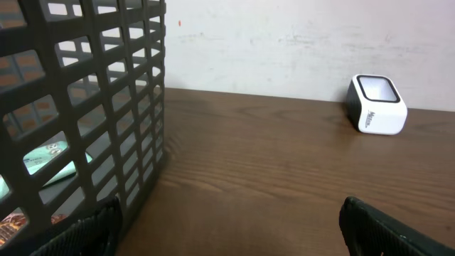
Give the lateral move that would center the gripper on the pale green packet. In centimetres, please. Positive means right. -25
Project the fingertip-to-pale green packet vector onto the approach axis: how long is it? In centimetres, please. 18
